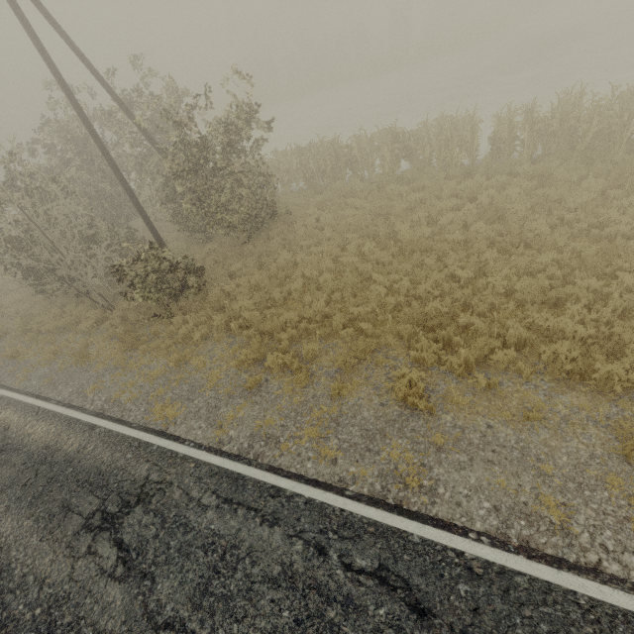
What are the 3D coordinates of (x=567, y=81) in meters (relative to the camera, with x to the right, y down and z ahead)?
(14.28, -13.43, 18.09)

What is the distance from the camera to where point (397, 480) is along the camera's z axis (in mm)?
5535

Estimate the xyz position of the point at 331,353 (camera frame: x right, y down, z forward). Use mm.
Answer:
(353, 888, 7785)

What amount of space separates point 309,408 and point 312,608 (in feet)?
11.0

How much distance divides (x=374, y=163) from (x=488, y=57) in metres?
21.6

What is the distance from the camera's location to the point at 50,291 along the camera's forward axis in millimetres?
14305

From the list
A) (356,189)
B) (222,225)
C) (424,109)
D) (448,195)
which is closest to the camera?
(448,195)

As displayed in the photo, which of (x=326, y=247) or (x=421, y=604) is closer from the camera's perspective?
(x=421, y=604)

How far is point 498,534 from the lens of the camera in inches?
182

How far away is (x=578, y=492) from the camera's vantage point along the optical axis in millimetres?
4738

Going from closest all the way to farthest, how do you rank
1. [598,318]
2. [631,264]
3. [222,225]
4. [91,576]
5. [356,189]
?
[91,576] < [598,318] < [631,264] < [222,225] < [356,189]

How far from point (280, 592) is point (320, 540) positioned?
0.87 m

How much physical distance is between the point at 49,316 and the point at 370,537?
15991 mm

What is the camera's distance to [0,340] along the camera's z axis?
14445 mm

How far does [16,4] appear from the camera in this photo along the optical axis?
8.83 meters

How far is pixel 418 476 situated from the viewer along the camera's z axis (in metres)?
5.50

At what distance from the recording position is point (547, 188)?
9727 millimetres

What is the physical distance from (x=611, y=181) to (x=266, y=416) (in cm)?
1183

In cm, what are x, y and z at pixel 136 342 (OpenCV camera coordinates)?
(-614, 86, 1077)

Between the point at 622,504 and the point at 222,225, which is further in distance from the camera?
the point at 222,225

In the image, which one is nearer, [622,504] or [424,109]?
[622,504]

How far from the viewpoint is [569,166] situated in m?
10.7
